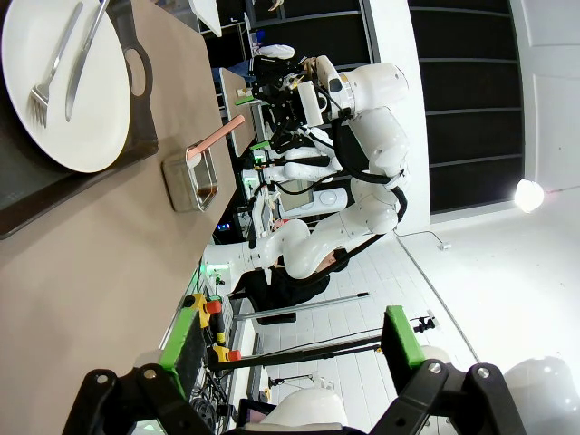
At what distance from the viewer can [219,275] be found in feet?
3.743

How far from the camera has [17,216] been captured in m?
0.207

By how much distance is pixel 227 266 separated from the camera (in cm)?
113.1

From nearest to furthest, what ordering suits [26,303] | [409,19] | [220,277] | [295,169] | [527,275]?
[26,303] → [220,277] → [295,169] → [527,275] → [409,19]

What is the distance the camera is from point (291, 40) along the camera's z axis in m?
4.421

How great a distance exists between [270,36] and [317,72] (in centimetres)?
462.2

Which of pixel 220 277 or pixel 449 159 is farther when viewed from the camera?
pixel 449 159

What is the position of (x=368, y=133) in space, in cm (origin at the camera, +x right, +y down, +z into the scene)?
(16.0, -17.9, 63.2)

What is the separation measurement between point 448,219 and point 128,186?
538.8 cm

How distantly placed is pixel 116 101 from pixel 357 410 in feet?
9.064

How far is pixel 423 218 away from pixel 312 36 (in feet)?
10.918

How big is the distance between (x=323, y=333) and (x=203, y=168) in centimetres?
303.6

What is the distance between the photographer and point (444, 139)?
4.605 meters

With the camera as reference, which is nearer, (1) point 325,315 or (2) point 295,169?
(2) point 295,169

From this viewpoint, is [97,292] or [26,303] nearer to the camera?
[26,303]

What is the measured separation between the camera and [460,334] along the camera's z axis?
2798mm

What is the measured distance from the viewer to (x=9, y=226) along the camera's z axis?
0.190 meters

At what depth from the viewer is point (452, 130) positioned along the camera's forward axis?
4.546 metres

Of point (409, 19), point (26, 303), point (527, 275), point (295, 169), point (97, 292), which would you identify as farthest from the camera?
point (409, 19)

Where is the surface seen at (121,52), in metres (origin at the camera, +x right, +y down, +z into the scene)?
(-0.248, -0.254, 0.400)

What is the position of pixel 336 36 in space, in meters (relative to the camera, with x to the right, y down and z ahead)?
(0.720, -2.789, 4.362)

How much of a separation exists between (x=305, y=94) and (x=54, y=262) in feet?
1.452

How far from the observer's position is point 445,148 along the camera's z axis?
4660 millimetres
